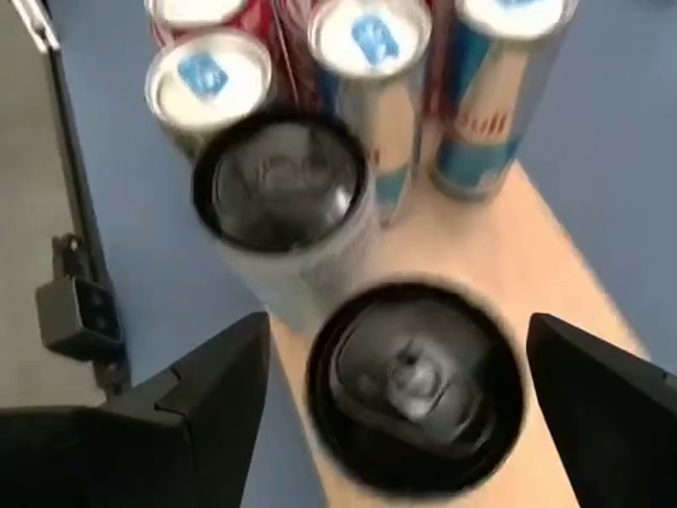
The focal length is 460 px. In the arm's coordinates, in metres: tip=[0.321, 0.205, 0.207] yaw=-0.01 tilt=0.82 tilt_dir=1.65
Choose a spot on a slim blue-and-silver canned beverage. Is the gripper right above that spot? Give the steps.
Slim blue-and-silver canned beverage: pixel (508, 30)
Going straight down, the gripper lands at: (409, 423)
Offset right in the picture ≈ 0.047 m
Offset up in the picture ≈ 0.134 m
Picture right, in the arm's axes = (cos(yaw), sin(yaw)) = (cos(-0.01), sin(-0.01)) = (1.000, -0.010)
Picture up, in the arm's axes = (-sin(yaw), cos(yaw)) = (0.010, 1.000)
Move = offset right × picture right + offset up × picture up = 0.047 × (1.000, -0.010) + 0.134 × (0.010, 1.000) = (0.048, 0.134) m
New position = tip + move = (0.321, 0.205) + (0.048, 0.134) = (0.369, 0.339) m
Distance to move = √(0.048² + 0.134²) = 0.142 m
Lined up (within 0.02 m)? 0.142 ≥ 0.02, so no
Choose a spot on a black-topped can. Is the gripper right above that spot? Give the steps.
Black-topped can: pixel (282, 177)
Going straight down, the gripper lands at: (409, 423)
Offset right in the picture ≈ -0.037 m
Offset up in the picture ≈ 0.051 m
Picture right, in the arm's axes = (cos(yaw), sin(yaw)) = (cos(-0.01), sin(-0.01)) = (1.000, -0.010)
Picture up, in the arm's axes = (-sin(yaw), cos(yaw)) = (0.010, 1.000)
Move = offset right × picture right + offset up × picture up = -0.037 × (1.000, -0.010) + 0.051 × (0.010, 1.000) = (-0.036, 0.051) m
New position = tip + move = (0.321, 0.205) + (-0.036, 0.051) = (0.285, 0.256) m
Distance to move = √((-0.036)² + 0.051²) = 0.062 m
Lined up (within 0.02 m)? 0.062 ≥ 0.02, so no
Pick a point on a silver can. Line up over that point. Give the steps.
Silver can: pixel (208, 86)
Going straight down, the gripper lands at: (409, 423)
Offset right in the picture ≈ -0.075 m
Offset up in the picture ≈ 0.107 m
Picture right, in the arm's axes = (cos(yaw), sin(yaw)) = (cos(-0.01), sin(-0.01)) = (1.000, -0.010)
Picture up, in the arm's axes = (-sin(yaw), cos(yaw)) = (0.010, 1.000)
Move = offset right × picture right + offset up × picture up = -0.075 × (1.000, -0.010) + 0.107 × (0.010, 1.000) = (-0.074, 0.108) m
New position = tip + move = (0.321, 0.205) + (-0.074, 0.108) = (0.247, 0.313) m
Distance to move = √((-0.074)² + 0.108²) = 0.131 m
Already lined up (within 0.02 m)? 0.131 ≥ 0.02, so no
